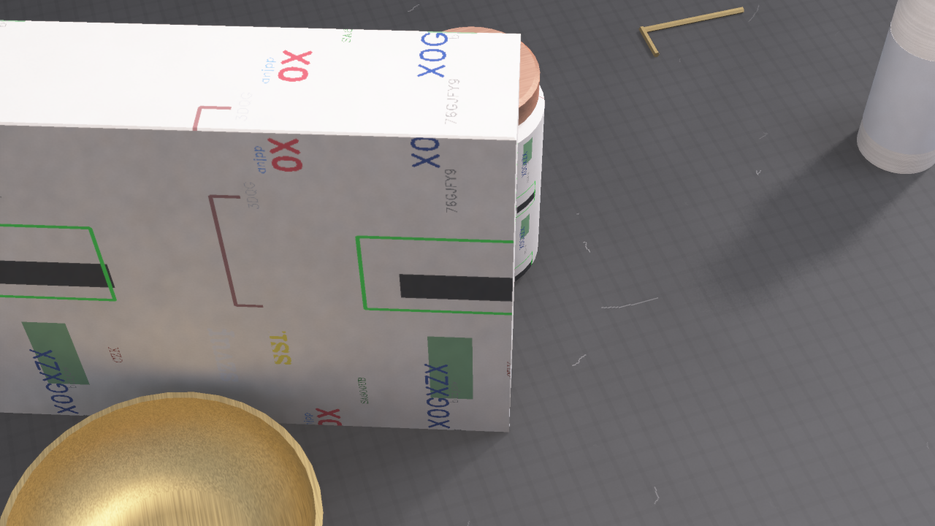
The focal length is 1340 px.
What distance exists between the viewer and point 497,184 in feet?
1.599

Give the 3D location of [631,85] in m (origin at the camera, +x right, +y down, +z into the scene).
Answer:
(0.094, -0.101, 0.764)

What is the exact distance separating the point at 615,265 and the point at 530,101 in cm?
12.8

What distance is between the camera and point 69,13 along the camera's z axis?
0.810 metres

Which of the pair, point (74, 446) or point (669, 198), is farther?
point (669, 198)

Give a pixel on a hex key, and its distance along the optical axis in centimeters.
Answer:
[682, 23], 79.5 centimeters

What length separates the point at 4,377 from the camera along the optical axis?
60.3 cm

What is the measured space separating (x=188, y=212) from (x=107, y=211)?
32mm

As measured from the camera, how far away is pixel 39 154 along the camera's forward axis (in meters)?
0.488

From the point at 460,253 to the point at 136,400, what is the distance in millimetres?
169

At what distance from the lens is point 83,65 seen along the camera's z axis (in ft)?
1.626

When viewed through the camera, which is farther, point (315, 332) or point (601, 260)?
point (601, 260)

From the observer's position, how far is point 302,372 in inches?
23.11

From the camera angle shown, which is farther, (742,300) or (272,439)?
(742,300)

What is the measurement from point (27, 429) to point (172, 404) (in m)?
0.082

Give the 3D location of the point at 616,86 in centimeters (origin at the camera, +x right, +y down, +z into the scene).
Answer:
(8.5, -10.1, 76.4)

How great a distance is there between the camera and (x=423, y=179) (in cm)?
48.7

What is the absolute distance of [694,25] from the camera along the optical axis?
79.7 cm
